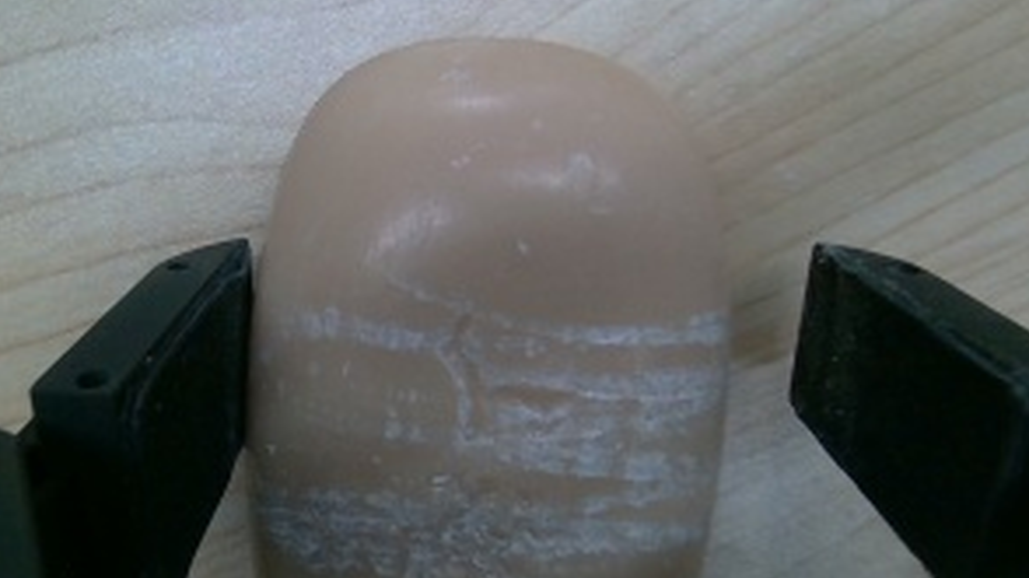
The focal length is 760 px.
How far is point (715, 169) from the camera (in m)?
0.105
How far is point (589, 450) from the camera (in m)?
0.083
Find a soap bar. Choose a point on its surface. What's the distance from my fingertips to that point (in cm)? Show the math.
Where the fingertips would meet: pixel (519, 290), depth ≈ 11.2 cm
Soap bar: pixel (491, 338), depth ≈ 7.2 cm
Ahead = object depth - fingertip depth = 7.2 - 11.2 = -4.0 cm
Right of the fingertips ≈ -0.6 cm
Down from the fingertips ≈ 0.4 cm
Total distance = sqrt(ahead^2 + right^2 + down^2) = sqrt((-4.0)^2 + (-0.6)^2 + 0.4^2) = 4.1 cm
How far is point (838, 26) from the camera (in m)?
0.103
